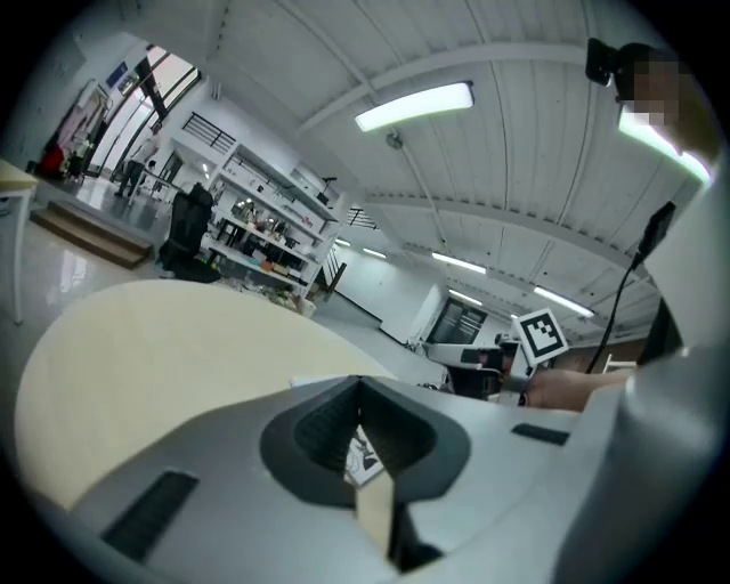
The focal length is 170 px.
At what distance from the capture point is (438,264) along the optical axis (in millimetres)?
4585

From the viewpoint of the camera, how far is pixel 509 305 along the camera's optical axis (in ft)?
13.44

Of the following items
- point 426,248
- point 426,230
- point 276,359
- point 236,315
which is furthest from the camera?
point 426,248

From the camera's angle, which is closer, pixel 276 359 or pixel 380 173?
pixel 276 359

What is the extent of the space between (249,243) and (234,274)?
200.7 centimetres

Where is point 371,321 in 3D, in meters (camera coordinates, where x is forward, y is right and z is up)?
(5.319, 0.249, -0.913)

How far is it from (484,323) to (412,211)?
415.3cm

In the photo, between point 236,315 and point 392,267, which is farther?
point 392,267

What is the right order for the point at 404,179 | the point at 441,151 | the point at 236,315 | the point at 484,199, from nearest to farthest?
1. the point at 236,315
2. the point at 441,151
3. the point at 484,199
4. the point at 404,179

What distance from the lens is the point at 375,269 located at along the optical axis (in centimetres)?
548.4

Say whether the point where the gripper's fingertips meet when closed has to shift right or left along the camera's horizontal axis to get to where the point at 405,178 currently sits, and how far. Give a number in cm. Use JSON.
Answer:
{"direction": "right", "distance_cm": 65.4}

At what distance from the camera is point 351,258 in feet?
19.62

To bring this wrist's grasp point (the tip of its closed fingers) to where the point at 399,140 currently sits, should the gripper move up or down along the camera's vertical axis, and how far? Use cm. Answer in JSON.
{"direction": "up", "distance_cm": 158.8}

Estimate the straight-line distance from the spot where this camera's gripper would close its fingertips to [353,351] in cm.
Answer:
70.1

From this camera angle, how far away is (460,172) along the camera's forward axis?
171.5cm

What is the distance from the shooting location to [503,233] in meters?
2.18

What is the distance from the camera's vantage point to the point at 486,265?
11.098ft

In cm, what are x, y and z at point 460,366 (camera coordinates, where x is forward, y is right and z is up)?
(20.5, 13.1, -10.2)

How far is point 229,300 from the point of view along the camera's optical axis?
0.55 m

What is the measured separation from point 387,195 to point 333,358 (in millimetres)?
3324

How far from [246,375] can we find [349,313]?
5.10m

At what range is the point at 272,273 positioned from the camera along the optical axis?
2.26 meters

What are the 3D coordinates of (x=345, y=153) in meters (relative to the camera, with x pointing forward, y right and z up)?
(2.416, -0.305, 2.327)

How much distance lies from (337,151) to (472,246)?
314.5 centimetres

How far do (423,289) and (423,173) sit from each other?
3279mm

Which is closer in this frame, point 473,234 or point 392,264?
point 473,234

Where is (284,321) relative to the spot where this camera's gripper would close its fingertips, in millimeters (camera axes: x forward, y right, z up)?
(570, -338, -69)
